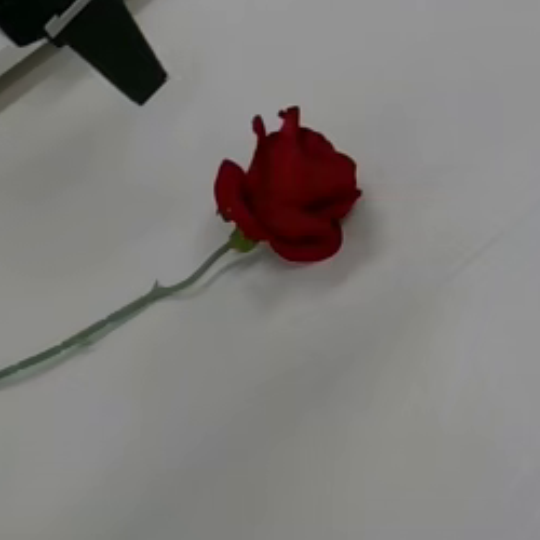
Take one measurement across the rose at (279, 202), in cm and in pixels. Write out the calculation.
Real span ≈ 7.3 cm
Endpoints: (247, 239), (331, 146)
Span in pixels = √((331 - 247)² + (239 - 146)²) = 125 px
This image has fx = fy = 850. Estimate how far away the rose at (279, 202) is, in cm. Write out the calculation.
Depth = focal length · real span / span in pixels = 850 · 7.3 / 125 = 49.6 cm
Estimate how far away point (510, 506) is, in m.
0.383
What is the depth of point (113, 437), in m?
0.499
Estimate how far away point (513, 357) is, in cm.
42.4
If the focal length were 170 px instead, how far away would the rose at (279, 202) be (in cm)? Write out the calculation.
Depth = focal length · real span / span in pixels = 170 · 7.3 / 125 = 9.9 cm
